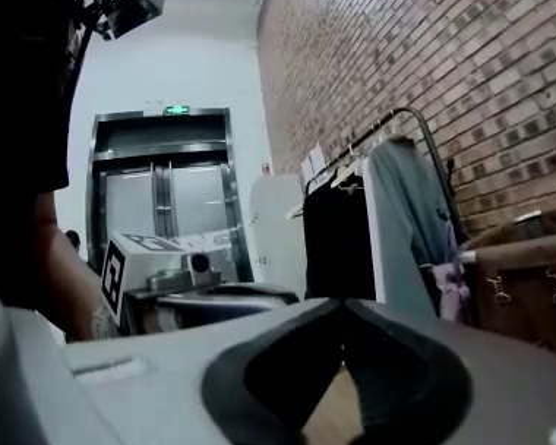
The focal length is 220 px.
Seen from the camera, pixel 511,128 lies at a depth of 39 cm.
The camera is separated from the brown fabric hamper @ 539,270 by 17 cm.
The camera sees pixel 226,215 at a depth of 300 cm.
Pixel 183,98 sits 298 cm from the camera.
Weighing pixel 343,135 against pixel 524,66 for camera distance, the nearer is pixel 524,66.
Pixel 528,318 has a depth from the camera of 20 cm.
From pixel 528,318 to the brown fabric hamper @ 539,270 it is 10 cm.
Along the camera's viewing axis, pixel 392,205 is 49 cm out.
